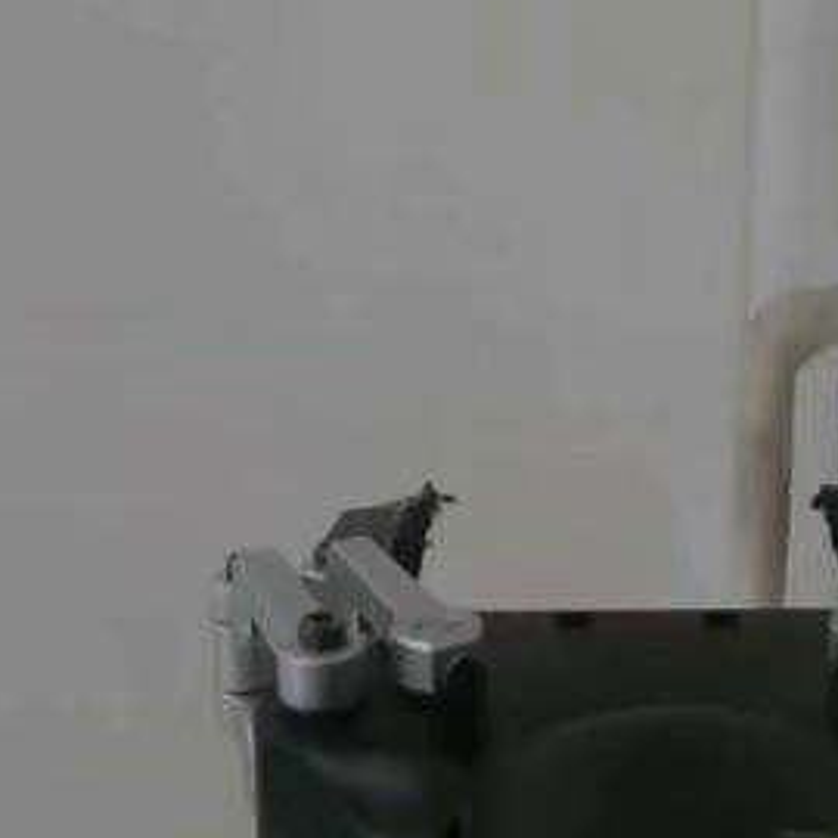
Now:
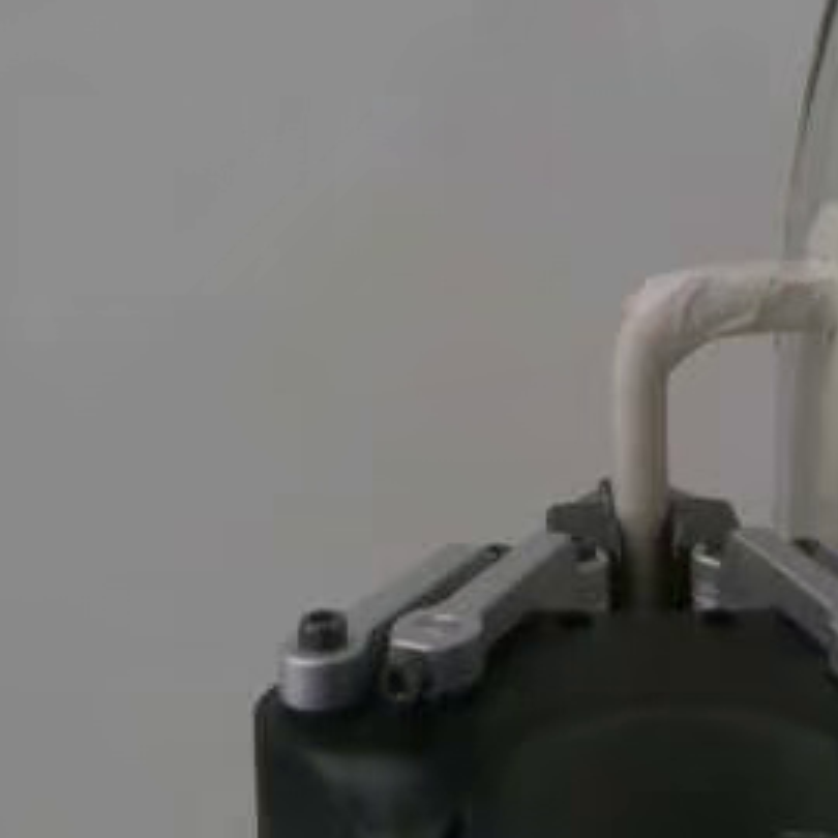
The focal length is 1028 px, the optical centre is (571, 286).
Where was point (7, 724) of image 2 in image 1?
out of view
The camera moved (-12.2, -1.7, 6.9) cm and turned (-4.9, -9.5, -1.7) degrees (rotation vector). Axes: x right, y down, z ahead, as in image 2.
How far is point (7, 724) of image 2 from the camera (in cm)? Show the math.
In image 1: out of view, so can't triangulate
Depth by eye ≈ 51.4 cm
